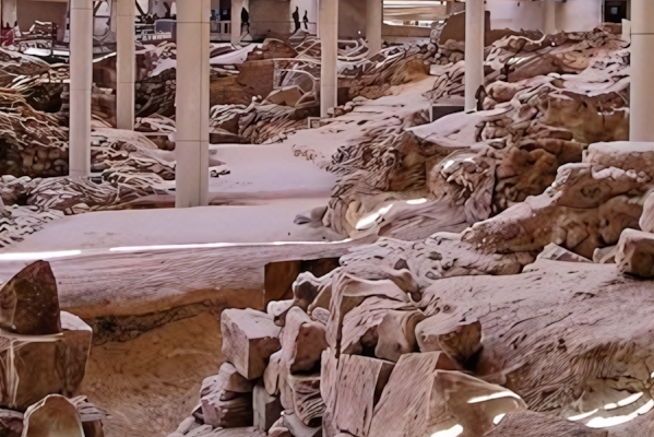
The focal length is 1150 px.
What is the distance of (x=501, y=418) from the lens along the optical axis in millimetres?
5424

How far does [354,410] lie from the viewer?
7295 millimetres

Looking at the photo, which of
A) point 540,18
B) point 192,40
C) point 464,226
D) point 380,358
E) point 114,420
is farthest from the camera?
point 540,18

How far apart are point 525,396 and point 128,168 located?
640 inches

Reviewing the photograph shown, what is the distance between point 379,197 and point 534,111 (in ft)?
8.40

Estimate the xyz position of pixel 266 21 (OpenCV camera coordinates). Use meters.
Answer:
(-2.60, -8.54, 49.32)

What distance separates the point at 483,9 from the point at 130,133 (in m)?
8.42

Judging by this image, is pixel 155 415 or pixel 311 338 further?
pixel 155 415

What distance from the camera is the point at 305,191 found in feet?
70.9

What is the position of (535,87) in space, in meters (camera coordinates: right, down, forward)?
(3.18, -1.99, 17.33)

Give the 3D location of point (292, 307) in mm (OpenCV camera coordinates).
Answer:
(-303, 772, 10096)

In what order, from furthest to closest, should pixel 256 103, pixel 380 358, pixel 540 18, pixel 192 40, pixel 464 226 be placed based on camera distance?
1. pixel 540 18
2. pixel 256 103
3. pixel 192 40
4. pixel 464 226
5. pixel 380 358

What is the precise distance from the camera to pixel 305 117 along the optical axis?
29265 millimetres

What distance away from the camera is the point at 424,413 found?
6.09m

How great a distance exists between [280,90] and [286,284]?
17343mm

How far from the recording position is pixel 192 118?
18402 millimetres

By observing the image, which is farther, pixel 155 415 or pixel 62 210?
pixel 62 210

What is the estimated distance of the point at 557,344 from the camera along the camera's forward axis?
6.96 m

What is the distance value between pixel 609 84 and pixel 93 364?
30.1ft

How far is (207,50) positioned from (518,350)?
11.7m

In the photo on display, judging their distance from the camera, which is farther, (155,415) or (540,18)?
(540,18)

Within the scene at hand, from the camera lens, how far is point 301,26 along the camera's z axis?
162ft

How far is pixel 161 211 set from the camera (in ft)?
59.9
